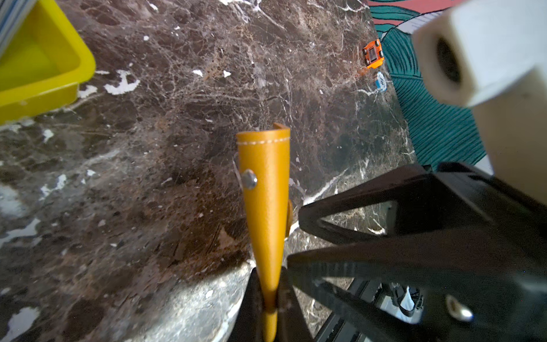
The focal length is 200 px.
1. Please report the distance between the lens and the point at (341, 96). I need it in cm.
31.4 centimeters
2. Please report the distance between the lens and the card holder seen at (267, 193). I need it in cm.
7.0 centimeters
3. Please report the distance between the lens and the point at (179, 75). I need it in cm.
15.4 centimeters
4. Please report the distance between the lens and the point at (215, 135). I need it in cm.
16.7 centimeters
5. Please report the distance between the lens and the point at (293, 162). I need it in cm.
22.1 centimeters
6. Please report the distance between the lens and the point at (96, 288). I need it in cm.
10.7 centimeters
